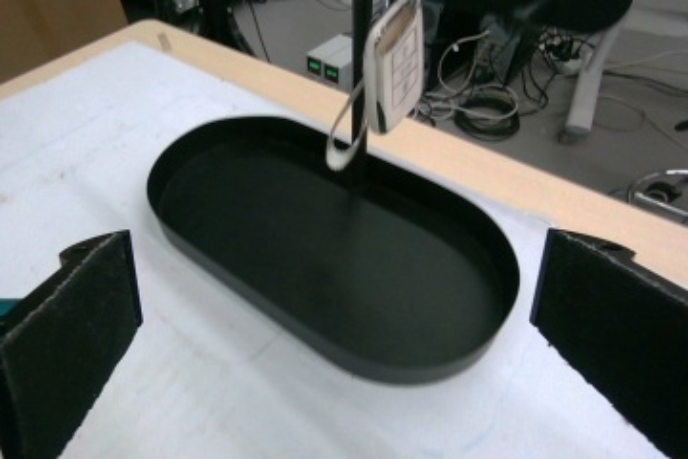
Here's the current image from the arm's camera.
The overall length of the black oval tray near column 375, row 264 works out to 295 millimetres.
